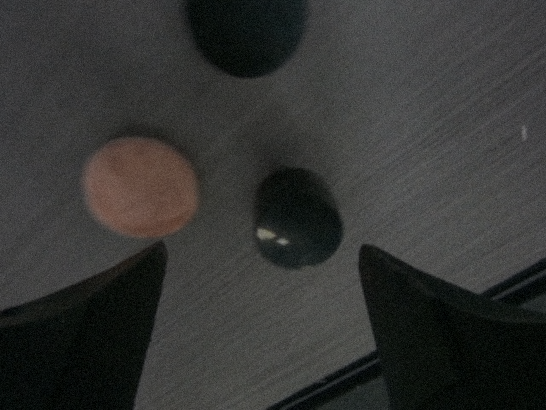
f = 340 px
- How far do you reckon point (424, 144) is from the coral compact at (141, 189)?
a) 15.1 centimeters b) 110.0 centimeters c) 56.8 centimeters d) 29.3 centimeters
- a)
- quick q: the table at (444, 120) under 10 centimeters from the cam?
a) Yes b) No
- b)
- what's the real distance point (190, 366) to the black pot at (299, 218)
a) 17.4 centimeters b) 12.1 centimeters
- a)
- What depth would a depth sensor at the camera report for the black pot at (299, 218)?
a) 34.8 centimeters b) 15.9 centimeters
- b)
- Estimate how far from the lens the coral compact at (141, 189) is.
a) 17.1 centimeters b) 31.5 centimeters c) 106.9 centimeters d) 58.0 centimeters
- a)
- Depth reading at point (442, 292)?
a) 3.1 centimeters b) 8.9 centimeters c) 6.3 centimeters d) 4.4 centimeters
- b)
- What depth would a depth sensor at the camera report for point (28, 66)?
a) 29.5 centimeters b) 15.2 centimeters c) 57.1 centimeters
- b)
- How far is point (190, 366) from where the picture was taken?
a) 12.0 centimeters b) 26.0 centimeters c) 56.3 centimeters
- b)
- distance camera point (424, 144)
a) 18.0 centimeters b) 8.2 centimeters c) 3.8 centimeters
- a)
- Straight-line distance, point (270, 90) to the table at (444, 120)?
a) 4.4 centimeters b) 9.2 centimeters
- b)
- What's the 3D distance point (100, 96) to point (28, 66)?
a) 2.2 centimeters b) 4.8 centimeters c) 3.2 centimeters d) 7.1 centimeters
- c)
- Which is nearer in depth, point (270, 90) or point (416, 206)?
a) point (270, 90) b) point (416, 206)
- a)
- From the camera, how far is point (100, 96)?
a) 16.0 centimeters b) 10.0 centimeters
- a)
